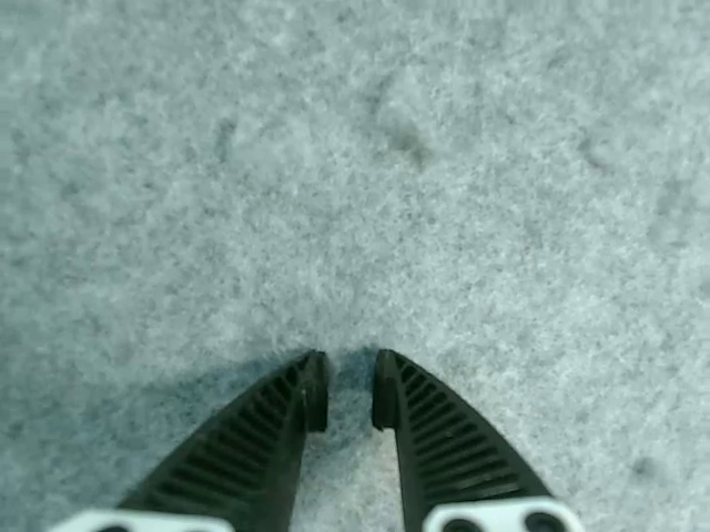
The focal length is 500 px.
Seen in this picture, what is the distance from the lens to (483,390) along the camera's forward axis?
12.8 centimetres

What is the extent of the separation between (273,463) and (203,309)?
0.140 feet

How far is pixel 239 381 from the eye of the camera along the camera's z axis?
116 mm

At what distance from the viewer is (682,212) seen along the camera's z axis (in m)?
0.138

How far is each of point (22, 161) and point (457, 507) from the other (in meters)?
0.109

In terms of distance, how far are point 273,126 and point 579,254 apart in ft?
0.278

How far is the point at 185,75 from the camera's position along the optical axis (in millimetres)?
113

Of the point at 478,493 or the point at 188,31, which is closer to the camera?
the point at 478,493

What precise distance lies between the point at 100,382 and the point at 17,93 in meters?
0.065

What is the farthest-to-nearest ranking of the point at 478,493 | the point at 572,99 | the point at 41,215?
the point at 572,99 > the point at 41,215 > the point at 478,493

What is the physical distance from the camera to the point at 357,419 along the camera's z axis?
0.399 ft

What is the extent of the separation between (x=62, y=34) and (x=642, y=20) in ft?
0.476

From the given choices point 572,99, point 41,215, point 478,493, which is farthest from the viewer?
point 572,99

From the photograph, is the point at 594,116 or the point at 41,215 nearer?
the point at 41,215

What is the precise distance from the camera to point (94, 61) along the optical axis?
109 millimetres

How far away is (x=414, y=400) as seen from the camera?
10.4 cm

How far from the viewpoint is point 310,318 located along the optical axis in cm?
11.9

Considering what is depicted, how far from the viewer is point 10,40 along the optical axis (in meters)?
0.106

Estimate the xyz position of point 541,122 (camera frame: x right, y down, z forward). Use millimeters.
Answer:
(46, -37, 131)

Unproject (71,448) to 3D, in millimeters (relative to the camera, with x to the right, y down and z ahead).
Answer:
(-64, 40, 109)

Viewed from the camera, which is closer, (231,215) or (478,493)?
(478,493)

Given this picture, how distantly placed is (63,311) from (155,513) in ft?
0.190

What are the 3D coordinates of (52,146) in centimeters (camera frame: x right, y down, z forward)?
(-6.7, -2.6, 10.8)
